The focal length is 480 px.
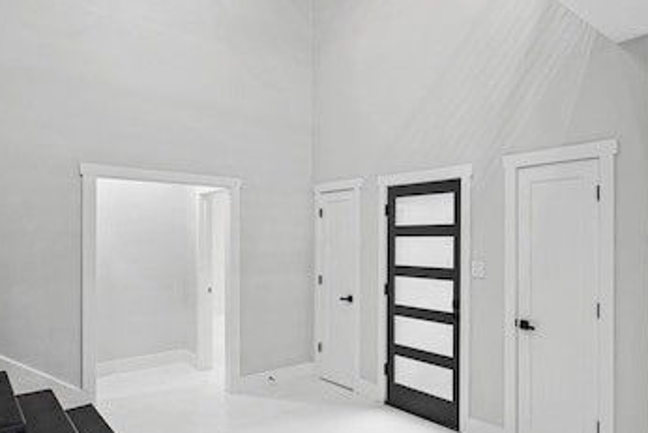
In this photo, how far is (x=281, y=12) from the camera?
554cm

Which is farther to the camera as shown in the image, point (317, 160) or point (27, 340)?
point (317, 160)

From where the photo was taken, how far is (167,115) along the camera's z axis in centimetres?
490

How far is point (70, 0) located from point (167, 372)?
384 cm

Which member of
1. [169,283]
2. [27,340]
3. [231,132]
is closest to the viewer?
[27,340]

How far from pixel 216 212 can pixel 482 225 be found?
3.64 m

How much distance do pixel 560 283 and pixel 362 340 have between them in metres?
2.28

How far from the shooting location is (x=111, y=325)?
6048 mm

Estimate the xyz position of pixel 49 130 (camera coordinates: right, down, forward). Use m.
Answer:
(-2.07, -0.65, 4.43)

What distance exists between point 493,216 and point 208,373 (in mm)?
3906

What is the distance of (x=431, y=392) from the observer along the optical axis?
3920mm

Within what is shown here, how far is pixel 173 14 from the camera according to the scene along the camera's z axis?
497cm

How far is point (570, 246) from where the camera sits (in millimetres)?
2903

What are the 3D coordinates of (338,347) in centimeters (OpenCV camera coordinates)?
(19, 139, 507)

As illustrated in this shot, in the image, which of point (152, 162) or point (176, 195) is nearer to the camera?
point (152, 162)

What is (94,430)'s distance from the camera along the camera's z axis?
3.74 m

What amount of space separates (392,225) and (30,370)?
3060mm

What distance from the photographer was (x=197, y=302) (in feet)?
20.3

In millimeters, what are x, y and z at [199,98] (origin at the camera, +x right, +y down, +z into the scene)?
(-1101, -1102, 5046)

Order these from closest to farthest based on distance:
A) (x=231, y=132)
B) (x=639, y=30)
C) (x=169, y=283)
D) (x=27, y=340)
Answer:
(x=639, y=30)
(x=27, y=340)
(x=231, y=132)
(x=169, y=283)

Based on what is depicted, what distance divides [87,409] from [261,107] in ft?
10.3

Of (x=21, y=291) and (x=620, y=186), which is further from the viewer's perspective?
(x=21, y=291)

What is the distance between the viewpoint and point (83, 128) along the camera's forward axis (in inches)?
179
